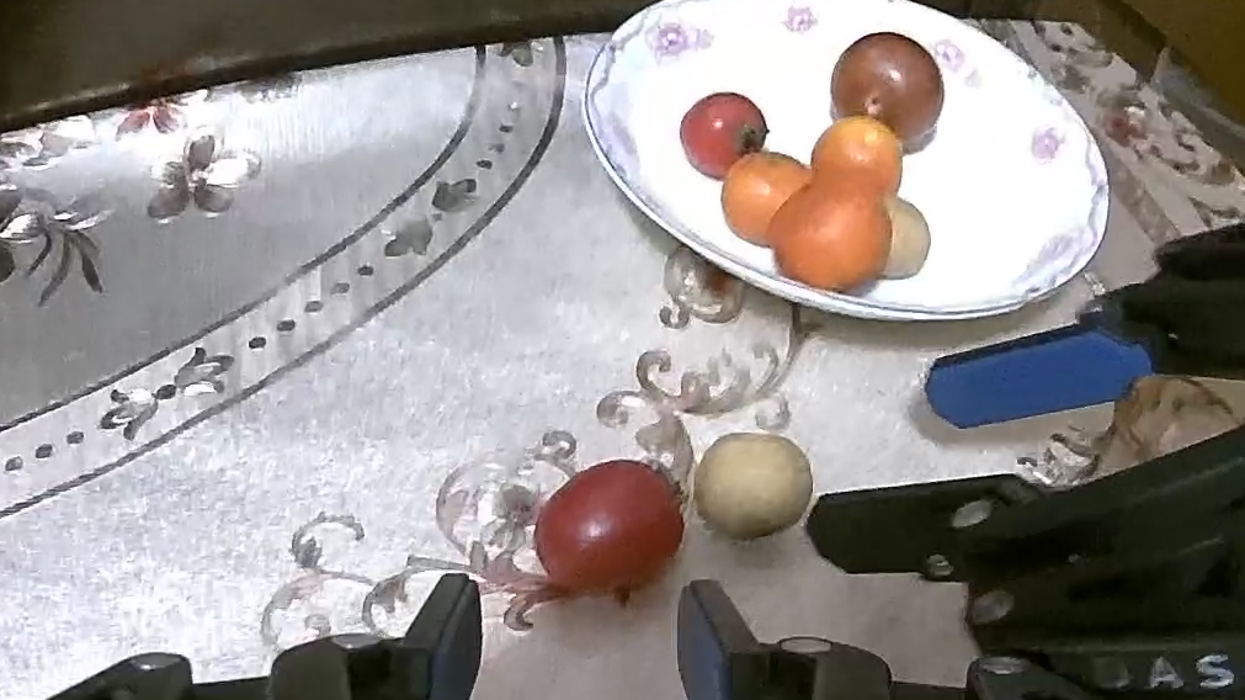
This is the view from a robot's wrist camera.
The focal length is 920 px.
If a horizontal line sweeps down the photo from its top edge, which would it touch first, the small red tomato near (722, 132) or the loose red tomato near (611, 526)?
the small red tomato
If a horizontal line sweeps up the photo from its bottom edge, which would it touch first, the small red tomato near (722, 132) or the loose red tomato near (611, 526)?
the loose red tomato
